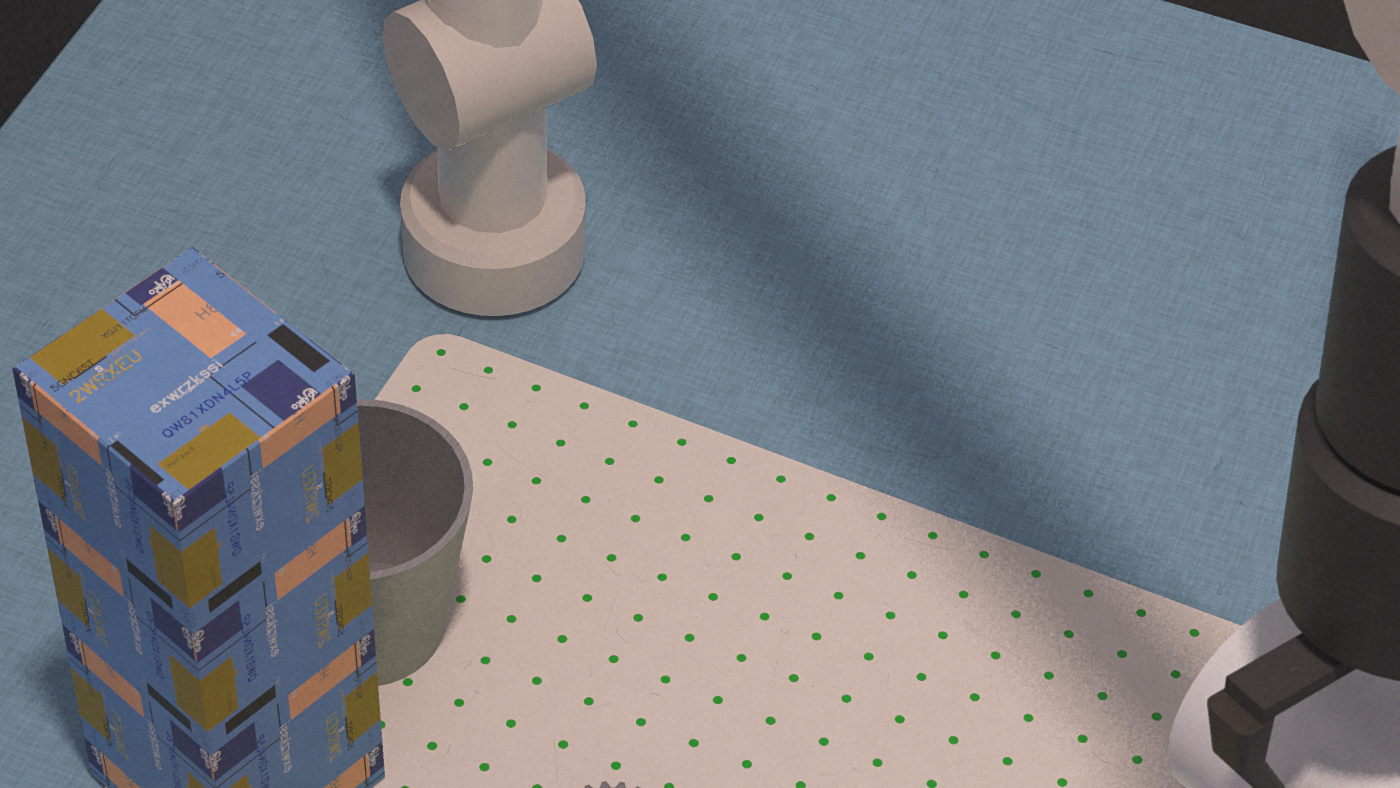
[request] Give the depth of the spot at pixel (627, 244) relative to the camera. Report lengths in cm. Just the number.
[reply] 132
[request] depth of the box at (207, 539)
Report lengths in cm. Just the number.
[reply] 98
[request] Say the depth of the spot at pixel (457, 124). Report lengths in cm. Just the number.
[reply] 121
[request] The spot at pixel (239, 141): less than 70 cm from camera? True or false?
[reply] False
